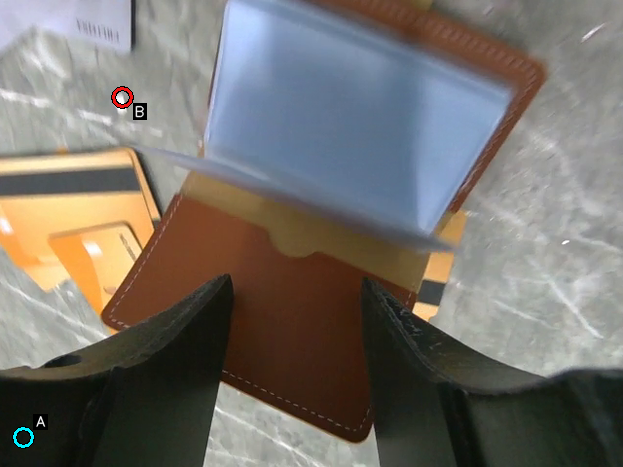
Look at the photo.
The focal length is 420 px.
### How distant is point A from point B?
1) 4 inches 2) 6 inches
2) 6 inches

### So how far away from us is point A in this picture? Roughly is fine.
2 inches

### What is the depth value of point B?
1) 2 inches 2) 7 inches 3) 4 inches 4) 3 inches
2) 7 inches

